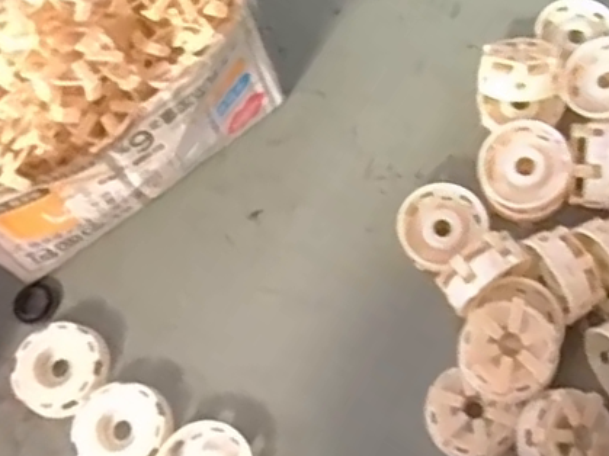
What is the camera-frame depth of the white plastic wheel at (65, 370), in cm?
61.5
